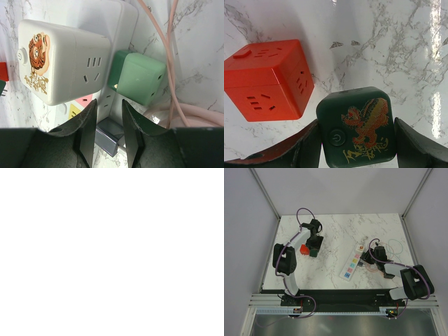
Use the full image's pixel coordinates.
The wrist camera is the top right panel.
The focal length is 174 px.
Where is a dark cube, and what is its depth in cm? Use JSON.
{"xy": [356, 127], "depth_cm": 12.5}
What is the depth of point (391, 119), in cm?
12.7
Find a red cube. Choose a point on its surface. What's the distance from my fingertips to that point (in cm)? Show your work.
Where the fingertips would meet: at (359, 120), depth ~ 14.9 cm
Red cube: at (265, 78), depth ~ 13.9 cm
Forward = object depth - fingertip depth = 13.9 - 14.9 = -1.0 cm
Right of the fingertips ~ -7.5 cm
Down from the fingertips ~ -3.5 cm
Distance = sqrt(forward**2 + right**2 + down**2) = sqrt((-1.0)**2 + (-7.5)**2 + (-3.5)**2) = 8.3 cm
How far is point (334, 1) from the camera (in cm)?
15.5
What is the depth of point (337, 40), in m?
0.18
